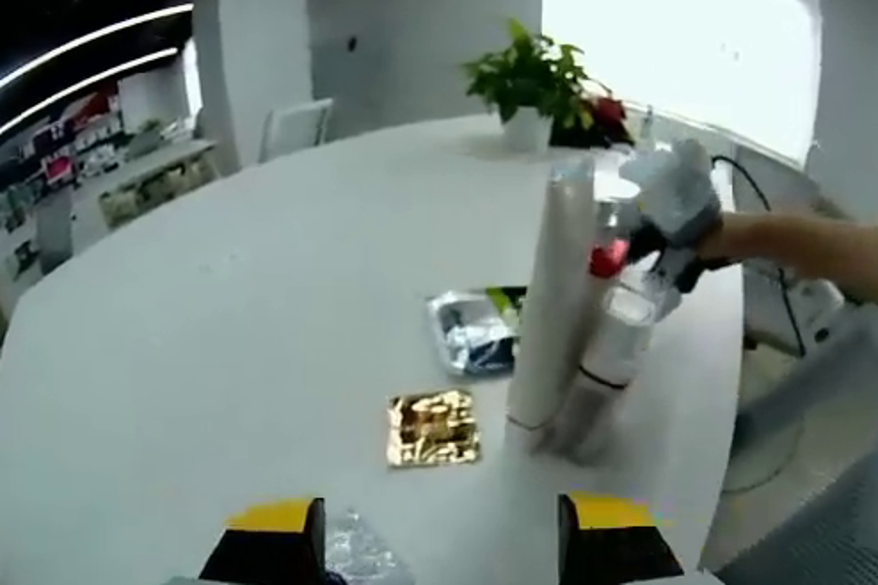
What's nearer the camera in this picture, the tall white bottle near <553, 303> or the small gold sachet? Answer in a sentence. The nearer one is the tall white bottle.
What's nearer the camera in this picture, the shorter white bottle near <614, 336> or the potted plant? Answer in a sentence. The nearer one is the shorter white bottle.
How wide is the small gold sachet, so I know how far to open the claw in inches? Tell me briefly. About 2.5 inches across.
